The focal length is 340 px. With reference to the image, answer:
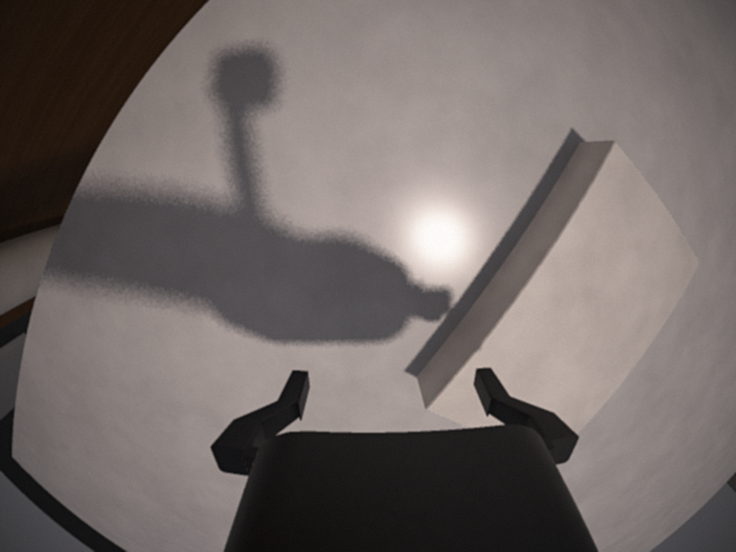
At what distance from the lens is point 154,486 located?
0.261 meters

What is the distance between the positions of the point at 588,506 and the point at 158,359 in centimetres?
48.5

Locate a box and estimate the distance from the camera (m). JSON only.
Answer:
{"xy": [569, 297], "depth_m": 0.168}

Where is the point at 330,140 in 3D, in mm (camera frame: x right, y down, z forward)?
(-20, -73, 175)

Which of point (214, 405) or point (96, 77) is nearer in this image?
point (214, 405)

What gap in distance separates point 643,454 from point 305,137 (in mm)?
466

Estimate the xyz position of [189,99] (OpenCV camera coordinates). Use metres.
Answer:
(-0.104, -0.103, 0.164)

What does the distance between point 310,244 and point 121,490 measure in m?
0.371

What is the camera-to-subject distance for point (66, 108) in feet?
0.926

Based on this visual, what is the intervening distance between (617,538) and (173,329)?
27.56 inches

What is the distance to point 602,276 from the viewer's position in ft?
0.542

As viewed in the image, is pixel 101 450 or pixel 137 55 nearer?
pixel 101 450

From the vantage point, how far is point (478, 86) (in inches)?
6.57

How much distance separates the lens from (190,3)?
12.81 inches

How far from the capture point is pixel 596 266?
0.163 m

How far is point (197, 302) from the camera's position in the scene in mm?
201

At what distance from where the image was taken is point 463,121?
17.3 centimetres

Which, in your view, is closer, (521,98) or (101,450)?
(521,98)
